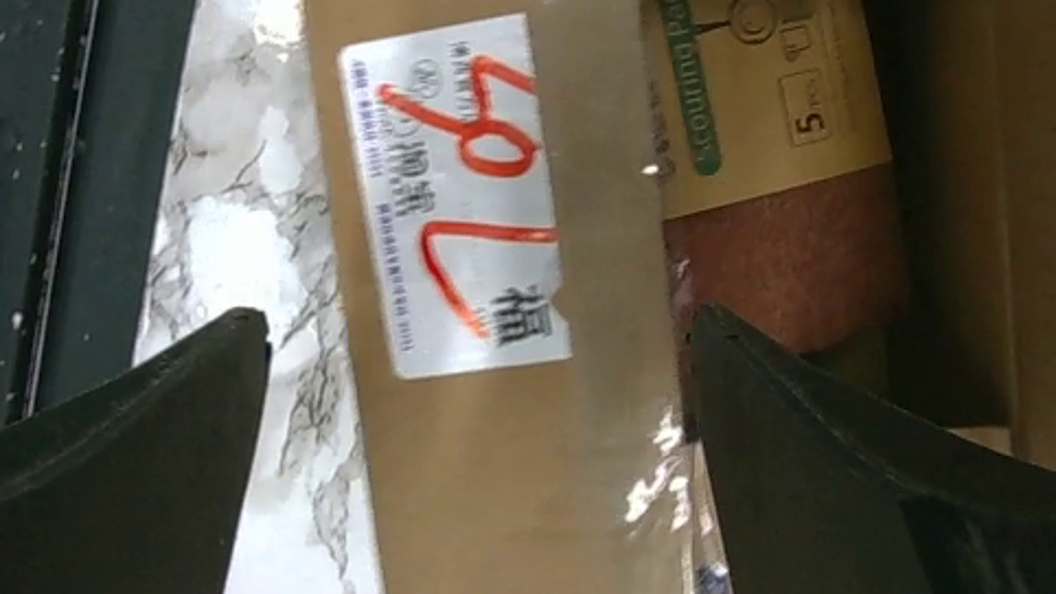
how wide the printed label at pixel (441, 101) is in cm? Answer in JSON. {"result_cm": 4.0}
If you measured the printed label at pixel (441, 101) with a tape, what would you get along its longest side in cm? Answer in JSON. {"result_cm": 7.4}
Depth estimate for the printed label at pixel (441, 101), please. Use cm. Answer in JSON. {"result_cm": 18.5}
